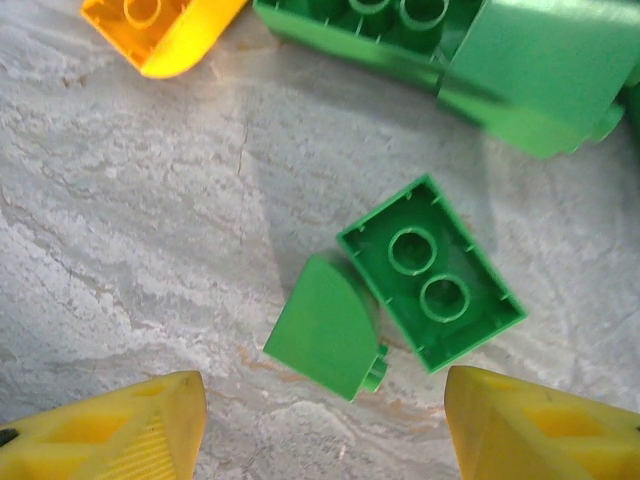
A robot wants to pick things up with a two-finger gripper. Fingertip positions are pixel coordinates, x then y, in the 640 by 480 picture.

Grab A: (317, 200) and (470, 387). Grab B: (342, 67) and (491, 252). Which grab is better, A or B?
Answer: A

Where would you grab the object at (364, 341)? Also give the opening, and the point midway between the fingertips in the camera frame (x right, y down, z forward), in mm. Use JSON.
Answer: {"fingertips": [[319, 208], [444, 389]], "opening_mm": 70, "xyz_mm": [19, 18, 126]}

